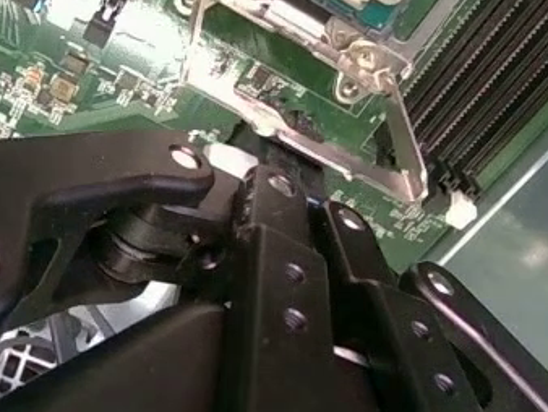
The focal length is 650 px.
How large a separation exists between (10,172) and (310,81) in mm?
127

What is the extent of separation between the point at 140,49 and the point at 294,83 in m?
0.05

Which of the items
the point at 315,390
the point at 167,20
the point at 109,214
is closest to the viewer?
the point at 315,390

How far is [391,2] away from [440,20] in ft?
0.06

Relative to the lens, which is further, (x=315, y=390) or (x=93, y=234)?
(x=93, y=234)

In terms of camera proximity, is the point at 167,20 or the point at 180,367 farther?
the point at 167,20

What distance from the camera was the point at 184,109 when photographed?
201 millimetres

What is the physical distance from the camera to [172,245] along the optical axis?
4.35 inches

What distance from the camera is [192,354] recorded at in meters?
0.08

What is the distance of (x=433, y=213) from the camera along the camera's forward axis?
208 millimetres

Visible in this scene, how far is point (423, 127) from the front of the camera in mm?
206

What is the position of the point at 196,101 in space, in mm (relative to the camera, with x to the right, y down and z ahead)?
(-24, -33, 200)

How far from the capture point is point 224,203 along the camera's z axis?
0.391 feet

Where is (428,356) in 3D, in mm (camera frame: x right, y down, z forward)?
(21, 21, 91)

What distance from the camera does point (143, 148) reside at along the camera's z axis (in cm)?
11.1

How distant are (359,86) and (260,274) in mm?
122

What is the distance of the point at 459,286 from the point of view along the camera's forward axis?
0.12 m

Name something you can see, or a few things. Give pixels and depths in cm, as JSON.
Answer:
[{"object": "thin locking lever", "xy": [412, 140], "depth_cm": 19.1}, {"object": "silvery cpu cover", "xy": [274, 5], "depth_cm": 17.9}]
